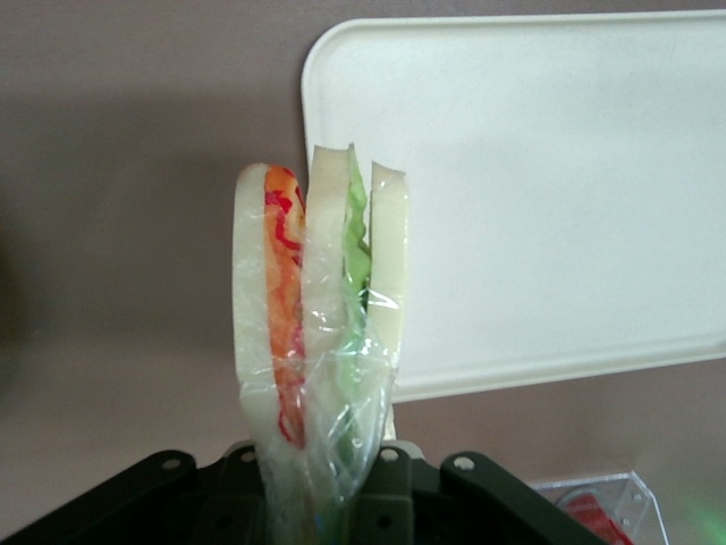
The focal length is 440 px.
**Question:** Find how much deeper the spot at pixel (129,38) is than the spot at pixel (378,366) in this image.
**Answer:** 11.7 cm farther.

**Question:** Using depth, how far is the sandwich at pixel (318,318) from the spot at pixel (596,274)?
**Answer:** Just about 29.8 cm.

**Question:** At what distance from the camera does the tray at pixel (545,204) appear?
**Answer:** Approximately 30.5 cm.

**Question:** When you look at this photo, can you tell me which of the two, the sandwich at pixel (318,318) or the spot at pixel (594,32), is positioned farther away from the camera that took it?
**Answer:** That would be the spot at pixel (594,32).

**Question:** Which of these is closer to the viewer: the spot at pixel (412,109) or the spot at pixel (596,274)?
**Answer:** The spot at pixel (412,109) is closer to the camera.

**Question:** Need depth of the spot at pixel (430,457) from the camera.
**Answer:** Close to 40.6 cm.

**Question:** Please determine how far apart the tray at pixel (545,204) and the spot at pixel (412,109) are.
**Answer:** Somewhere around 11.7 cm.

